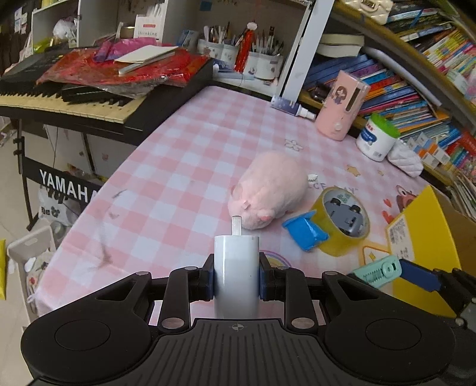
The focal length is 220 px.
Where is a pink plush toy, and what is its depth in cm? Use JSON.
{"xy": [271, 188], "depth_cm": 23.3}
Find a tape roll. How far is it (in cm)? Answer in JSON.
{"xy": [339, 244], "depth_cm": 25.6}
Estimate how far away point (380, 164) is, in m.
0.498
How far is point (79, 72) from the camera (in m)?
0.347
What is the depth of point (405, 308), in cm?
5.5
